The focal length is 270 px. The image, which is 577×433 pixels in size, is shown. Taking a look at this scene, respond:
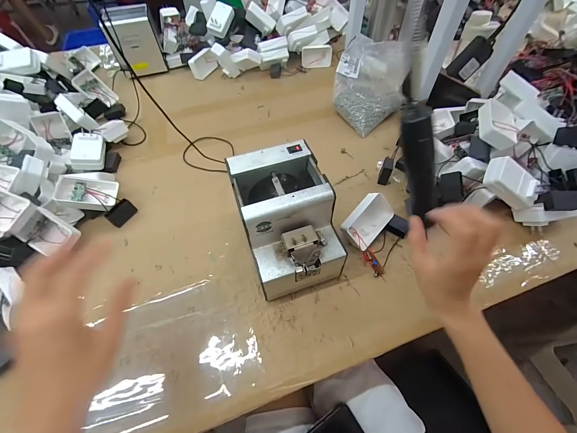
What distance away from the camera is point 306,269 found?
36.2 cm

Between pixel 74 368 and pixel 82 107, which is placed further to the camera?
pixel 82 107

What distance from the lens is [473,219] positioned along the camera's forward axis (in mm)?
277

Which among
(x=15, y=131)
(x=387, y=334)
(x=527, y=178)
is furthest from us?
(x=15, y=131)

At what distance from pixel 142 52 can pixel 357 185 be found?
0.745m

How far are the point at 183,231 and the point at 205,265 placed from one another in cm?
8.5

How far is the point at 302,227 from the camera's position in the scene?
1.188 ft

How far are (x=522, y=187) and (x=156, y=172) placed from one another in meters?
0.685

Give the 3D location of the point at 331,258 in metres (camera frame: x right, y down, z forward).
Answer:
(0.060, 0.058, 0.367)

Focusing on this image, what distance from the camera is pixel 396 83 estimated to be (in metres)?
0.652

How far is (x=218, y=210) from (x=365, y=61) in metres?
0.476

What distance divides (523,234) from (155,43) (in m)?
1.003

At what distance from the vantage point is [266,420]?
47.1 centimetres

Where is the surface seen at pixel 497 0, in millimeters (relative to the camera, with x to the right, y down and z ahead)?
(785, -809, 997)

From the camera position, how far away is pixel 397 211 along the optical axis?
1.575 feet

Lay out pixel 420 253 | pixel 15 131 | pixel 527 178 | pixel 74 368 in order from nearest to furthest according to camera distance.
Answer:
pixel 74 368, pixel 420 253, pixel 527 178, pixel 15 131

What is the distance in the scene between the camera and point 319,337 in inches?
14.85

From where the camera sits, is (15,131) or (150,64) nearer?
(15,131)

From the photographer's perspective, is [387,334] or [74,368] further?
[387,334]

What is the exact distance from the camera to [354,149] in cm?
60.2

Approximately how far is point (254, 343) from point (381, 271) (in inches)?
8.62

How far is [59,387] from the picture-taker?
0.647ft

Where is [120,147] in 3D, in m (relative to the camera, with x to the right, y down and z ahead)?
(-0.391, -0.160, 0.619)
